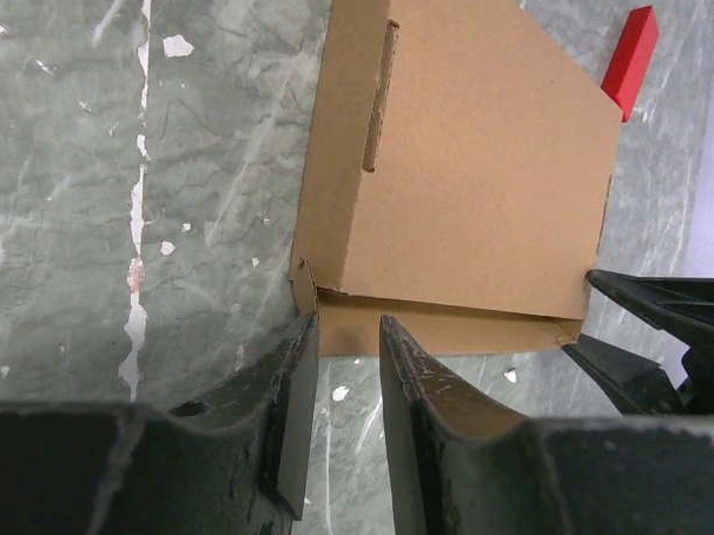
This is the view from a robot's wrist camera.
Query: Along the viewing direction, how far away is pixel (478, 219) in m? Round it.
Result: Roughly 0.19 m
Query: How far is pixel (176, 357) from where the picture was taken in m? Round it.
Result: Roughly 0.15 m
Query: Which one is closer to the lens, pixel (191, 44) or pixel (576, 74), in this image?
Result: Pixel (191, 44)
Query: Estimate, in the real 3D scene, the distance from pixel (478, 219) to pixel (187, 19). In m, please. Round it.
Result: Roughly 0.13 m
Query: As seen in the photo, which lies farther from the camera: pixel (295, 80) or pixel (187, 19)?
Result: Pixel (295, 80)
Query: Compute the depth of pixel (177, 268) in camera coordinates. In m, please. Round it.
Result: Roughly 0.14 m
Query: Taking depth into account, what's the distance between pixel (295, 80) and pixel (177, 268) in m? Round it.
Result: Roughly 0.08 m
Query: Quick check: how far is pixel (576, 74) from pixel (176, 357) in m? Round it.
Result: Roughly 0.23 m
